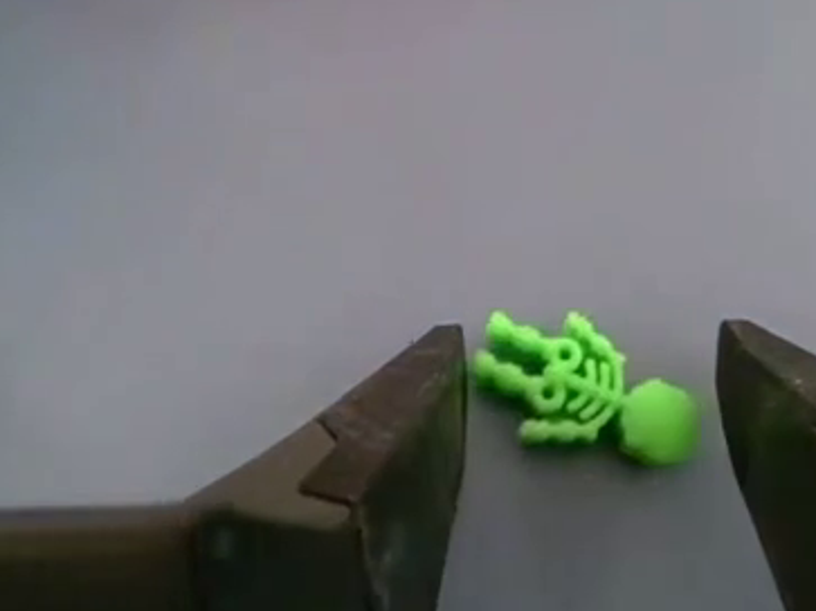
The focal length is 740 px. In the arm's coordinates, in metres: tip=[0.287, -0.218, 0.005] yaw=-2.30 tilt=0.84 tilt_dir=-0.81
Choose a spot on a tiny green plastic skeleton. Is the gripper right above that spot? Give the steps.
Tiny green plastic skeleton: pixel (578, 391)
Going straight down, the gripper lands at: (587, 369)
Gap right in the picture ≈ -0.001 m
Gap up in the picture ≈ -0.003 m
Picture right, in the arm's axes = (cos(yaw), sin(yaw)) = (cos(-2.30), sin(-2.30)) = (-0.666, -0.746)
Picture up, in the arm's axes = (-sin(yaw), cos(yaw)) = (0.746, -0.666)
Move = gap right × picture right + gap up × picture up = -0.001 × (-0.666, -0.746) + (-0.003) × (0.746, -0.666) = (-0.002, 0.003) m
Goal = tip + move = (0.287, -0.218) + (-0.002, 0.003) = (0.285, -0.215) m
Distance to move = √((-0.002)² + 0.003²) = 0.004 m
Lined up (within 0.02 m)? 0.004 < 0.02, so yes
